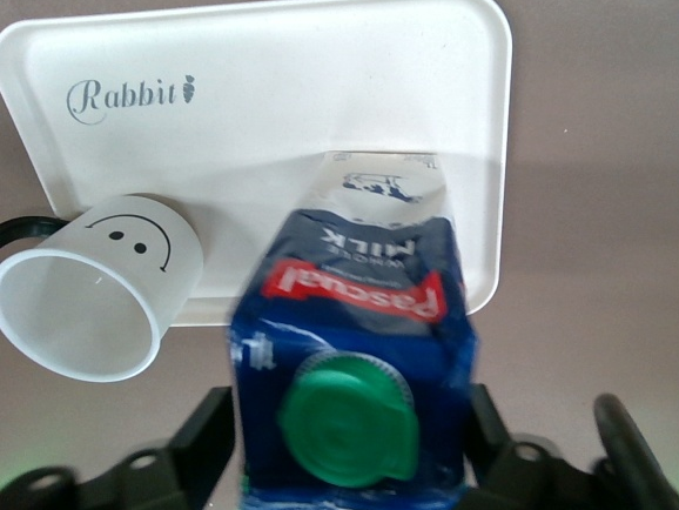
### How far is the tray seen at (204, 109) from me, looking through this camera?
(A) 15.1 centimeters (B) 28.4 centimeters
B

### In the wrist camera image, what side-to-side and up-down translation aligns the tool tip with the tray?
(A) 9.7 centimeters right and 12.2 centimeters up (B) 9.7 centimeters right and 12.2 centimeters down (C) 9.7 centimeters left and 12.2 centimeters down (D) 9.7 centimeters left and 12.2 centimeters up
D

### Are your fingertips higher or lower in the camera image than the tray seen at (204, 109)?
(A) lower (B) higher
A

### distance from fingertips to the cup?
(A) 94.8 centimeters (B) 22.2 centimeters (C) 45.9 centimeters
B

